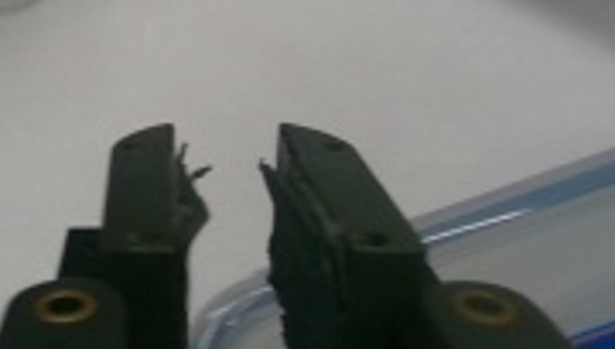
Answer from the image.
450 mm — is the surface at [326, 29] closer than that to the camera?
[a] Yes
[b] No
a

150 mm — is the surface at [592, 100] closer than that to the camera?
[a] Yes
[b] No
b

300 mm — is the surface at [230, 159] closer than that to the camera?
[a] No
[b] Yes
b

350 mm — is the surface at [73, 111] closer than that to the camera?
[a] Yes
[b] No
a

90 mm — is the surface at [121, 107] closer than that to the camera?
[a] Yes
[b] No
b

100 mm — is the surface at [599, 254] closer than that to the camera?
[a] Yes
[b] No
b

